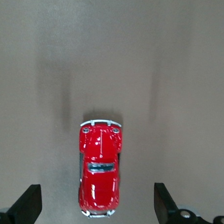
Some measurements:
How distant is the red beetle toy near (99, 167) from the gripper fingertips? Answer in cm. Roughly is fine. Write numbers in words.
three centimetres
